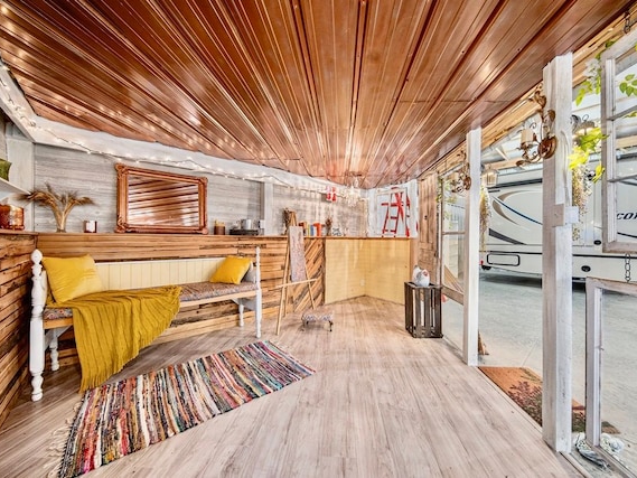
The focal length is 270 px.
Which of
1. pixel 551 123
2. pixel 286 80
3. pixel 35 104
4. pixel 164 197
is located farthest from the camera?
pixel 164 197

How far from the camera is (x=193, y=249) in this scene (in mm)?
3676

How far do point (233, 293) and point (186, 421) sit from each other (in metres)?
1.60

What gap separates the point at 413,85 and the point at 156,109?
2.31 metres

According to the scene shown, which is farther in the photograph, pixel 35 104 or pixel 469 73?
pixel 35 104

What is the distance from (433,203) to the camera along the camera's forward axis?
4.00m

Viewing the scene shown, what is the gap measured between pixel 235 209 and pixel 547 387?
4.09 meters

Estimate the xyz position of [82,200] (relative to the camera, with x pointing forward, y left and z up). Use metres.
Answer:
(3.08, 2.63, 0.42)

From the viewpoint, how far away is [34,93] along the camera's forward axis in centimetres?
239

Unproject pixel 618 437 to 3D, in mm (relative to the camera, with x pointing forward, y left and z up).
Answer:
(1737, -1969, -1299)

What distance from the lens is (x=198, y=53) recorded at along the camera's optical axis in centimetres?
178

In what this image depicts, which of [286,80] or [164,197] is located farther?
[164,197]

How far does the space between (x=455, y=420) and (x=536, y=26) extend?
2498 mm

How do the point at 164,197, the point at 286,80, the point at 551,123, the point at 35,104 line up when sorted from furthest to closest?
1. the point at 164,197
2. the point at 35,104
3. the point at 286,80
4. the point at 551,123

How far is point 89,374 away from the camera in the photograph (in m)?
2.32

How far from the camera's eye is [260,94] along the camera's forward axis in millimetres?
2282

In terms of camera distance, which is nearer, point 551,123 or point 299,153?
point 551,123

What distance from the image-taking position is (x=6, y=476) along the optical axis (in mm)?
1509

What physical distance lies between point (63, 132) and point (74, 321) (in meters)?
2.07

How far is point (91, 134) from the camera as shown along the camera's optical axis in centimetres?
313

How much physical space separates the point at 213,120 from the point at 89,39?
117cm

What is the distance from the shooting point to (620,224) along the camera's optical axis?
5.38 feet

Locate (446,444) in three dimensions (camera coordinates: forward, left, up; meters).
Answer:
(1.69, -0.80, -1.29)
